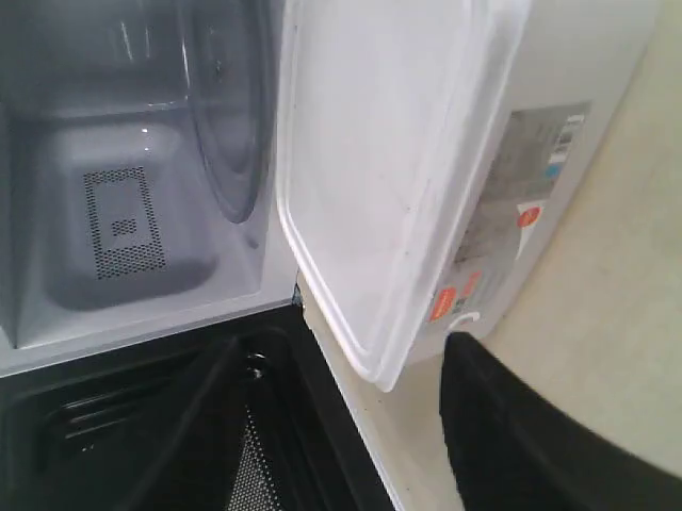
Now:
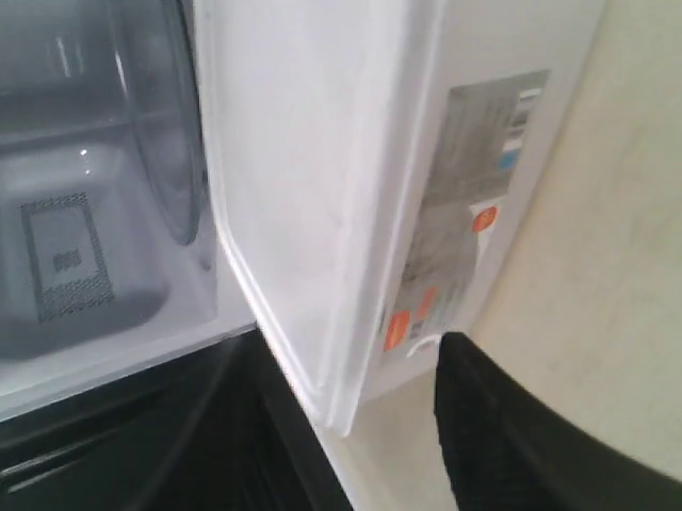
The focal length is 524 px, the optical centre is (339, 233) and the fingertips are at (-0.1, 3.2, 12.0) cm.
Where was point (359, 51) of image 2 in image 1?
[441, 75]
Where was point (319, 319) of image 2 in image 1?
[373, 291]
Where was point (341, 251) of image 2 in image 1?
[404, 234]
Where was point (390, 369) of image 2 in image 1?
[432, 338]
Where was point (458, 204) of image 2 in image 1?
[508, 203]
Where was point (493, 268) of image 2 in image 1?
[532, 258]
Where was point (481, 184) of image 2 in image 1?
[528, 188]
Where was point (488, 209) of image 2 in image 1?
[532, 209]
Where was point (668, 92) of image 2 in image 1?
out of view
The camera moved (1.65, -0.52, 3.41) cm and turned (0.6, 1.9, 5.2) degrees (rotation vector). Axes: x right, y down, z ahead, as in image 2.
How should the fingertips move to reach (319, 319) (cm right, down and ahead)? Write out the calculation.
Same point in image 1: (373, 291)
Lens distortion: small
Corrected for the turn = (373, 291) rotated by (-0.6, -1.9, -5.2) degrees = (361, 294)
Disparity in x = 361 - 319 = 42 px
Pixels from centre = 361 - 339 = 22 px
Depth = (focal length * move right - pixels from centre * move ahead) / disparity = (524 * 1.65 - 22 * 3.41) / 42 = (864.6 - 75.02) / 42 = 789.58 / 42 = 18.8 cm
Right of the camera = (x - centre x) * depth / focal length = (319 - 339) * 18.8 / 524 = -0.7 cm
Down from the camera = (y - centre y) * depth / focal length = (319 - 233) * 18.8 / 524 = 3.1 cm
Offset = (right, down, depth) - fingertips = (-0.7, 3.1, 18.8) - (-0.1, 3.2, 12.0) = (-0.6, -0.1, 6.8) cm
Between the fingers? no
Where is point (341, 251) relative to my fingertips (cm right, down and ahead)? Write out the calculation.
Same point in image 1: (404, 234)
Lens distortion: small
Corrected for the turn = (404, 234) rotated by (-0.6, -1.9, -5.2) degrees = (387, 234)
Disparity in x = 387 - 341 = 46 px
Pixels from centre = 387 - 339 = 48 px
Depth = (focal length * move right - pixels from centre * move ahead) / disparity = (524 * 1.65 - 48 * 3.41) / 46 = (864.6 - 163.68) / 46 = 700.92 / 46 = 15.2 cm
Right of the camera = (x - centre x) * depth / focal length = (341 - 339) * 15.2 / 524 = 0.1 cm
Down from the camera = (y - centre y) * depth / focal length = (251 - 233) * 15.2 / 524 = 0.5 cm
Offset = (right, down, depth) - fingertips = (0.1, 0.5, 15.2) - (-0.1, 3.2, 12.0) = (0.2, -2.7, 3.2) cm
Between the fingers? no
